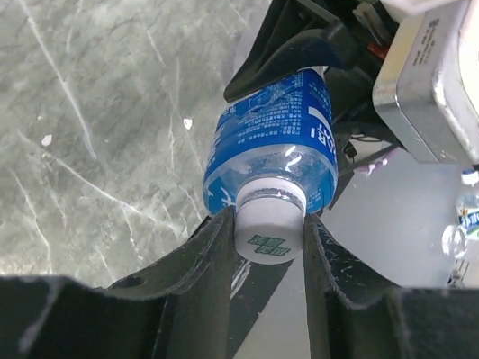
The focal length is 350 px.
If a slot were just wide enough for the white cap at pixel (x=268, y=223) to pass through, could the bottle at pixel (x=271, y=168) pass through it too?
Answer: No
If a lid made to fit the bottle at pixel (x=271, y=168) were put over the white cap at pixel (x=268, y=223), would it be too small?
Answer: No
